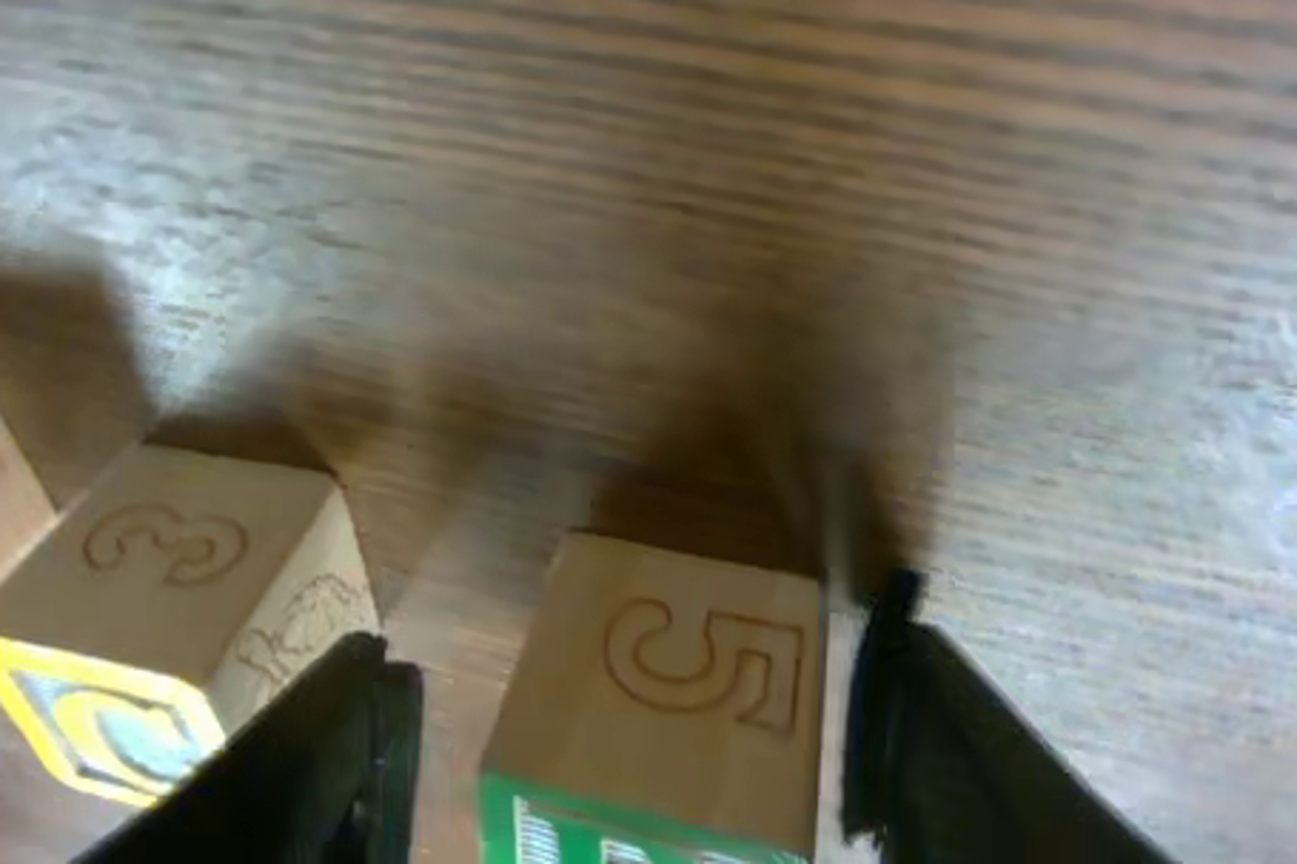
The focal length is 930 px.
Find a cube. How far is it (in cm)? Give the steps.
Pixel: (651, 759)
Endpoints: (507, 696), (820, 712)
Apparent size = √((820 - 507)² + (712 - 696)²) = 313 px
Physical size ≈ 2.9 cm
Distance from the camera = focal length × physical size / apparent size = 930 × 2.9 / 313 = 8.6 cm
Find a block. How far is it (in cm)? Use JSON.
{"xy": [186, 591], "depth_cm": 9.6}
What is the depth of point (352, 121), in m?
0.082
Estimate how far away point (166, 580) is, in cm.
9.7
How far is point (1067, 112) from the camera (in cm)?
6.7
